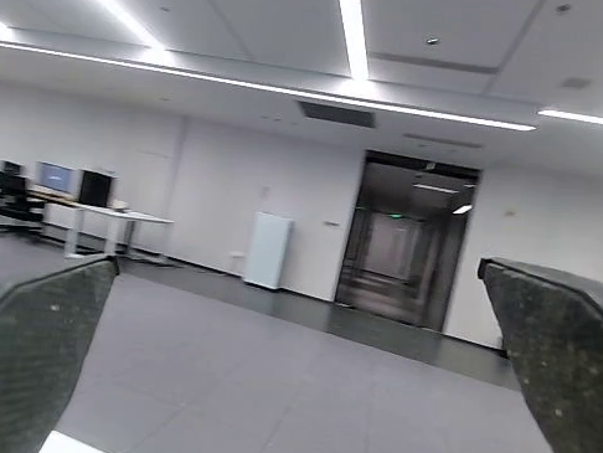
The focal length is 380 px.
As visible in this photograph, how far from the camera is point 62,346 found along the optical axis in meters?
0.081

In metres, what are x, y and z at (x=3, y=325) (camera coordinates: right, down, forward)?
(-0.054, 0.018, 0.068)

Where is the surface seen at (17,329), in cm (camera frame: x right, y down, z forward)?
(-5.4, 2.0, 7.0)

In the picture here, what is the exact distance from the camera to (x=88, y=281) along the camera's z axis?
0.088 metres

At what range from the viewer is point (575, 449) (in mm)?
71

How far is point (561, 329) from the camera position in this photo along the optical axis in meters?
0.072

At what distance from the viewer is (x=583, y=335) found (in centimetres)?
6.7

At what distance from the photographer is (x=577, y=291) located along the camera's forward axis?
0.069 metres

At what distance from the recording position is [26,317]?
0.235 ft

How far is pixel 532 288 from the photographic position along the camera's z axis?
0.079m

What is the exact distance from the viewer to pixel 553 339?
73 millimetres

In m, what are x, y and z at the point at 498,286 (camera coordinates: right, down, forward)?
(0.048, 0.015, 0.092)
